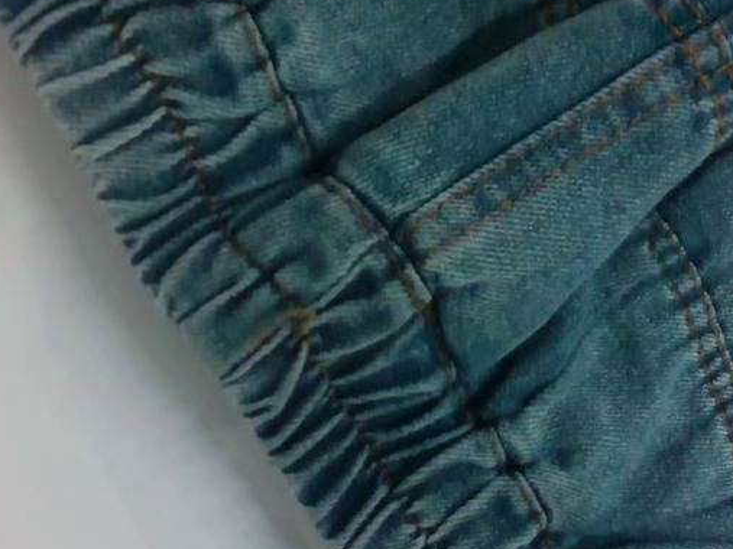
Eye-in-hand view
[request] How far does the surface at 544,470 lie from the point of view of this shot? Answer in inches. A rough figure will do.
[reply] approx. 8in
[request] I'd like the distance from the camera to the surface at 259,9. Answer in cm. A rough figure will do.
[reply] approx. 17cm
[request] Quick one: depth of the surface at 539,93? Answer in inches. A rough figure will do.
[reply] approx. 7in
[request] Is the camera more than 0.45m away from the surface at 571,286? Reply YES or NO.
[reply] NO
